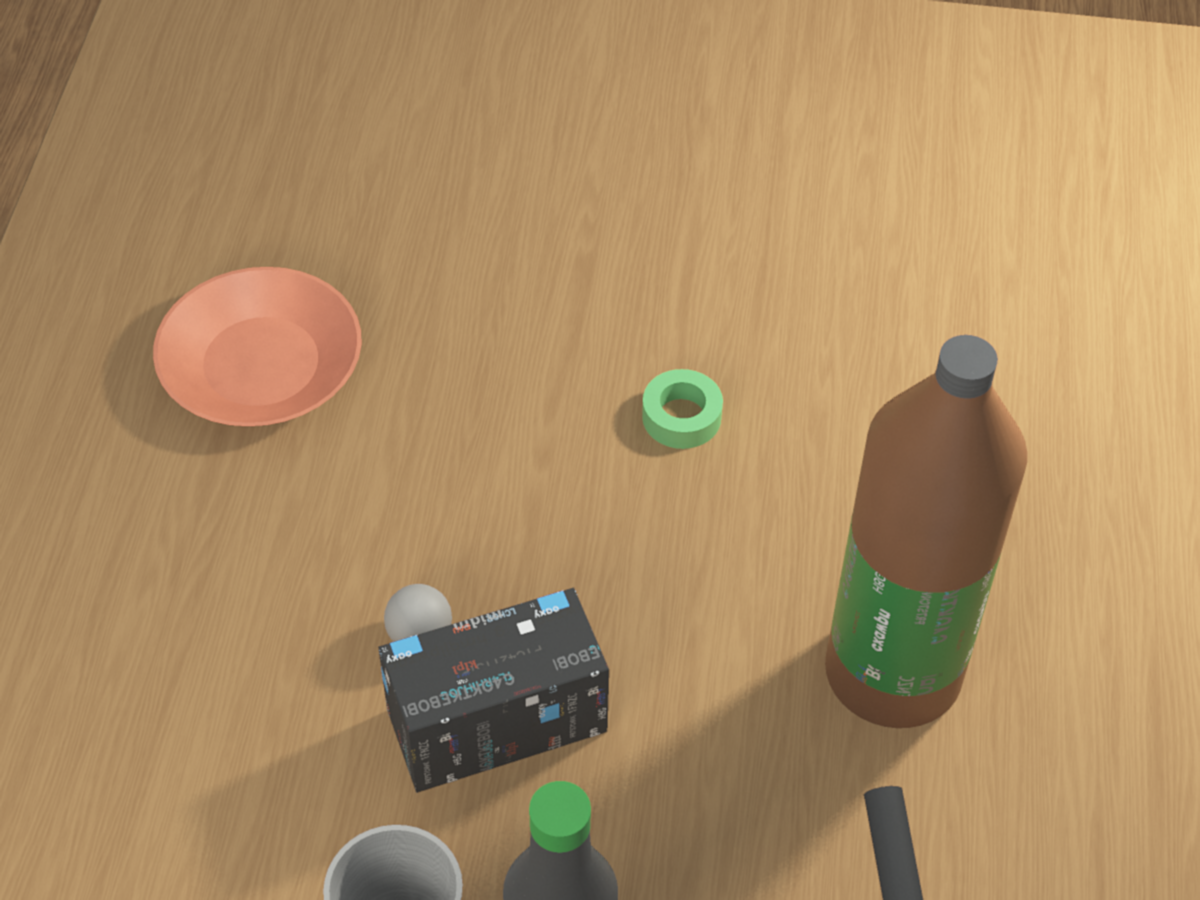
Which is farther out, the bottle at <925, 540> or the surface at <426, 348>?
Answer:
the surface at <426, 348>
Please tell me the depth of the surface at <215, 309> as seen from the camera.
Answer:
4.9 ft
If I drew a straight line from the box at <495, 689> to the bottle at <925, 540>, how long would it be?
Answer:
0.9 ft
Pick the nearer of the box at <495, 689> and the plate at <257, 346>.
Answer:
the box
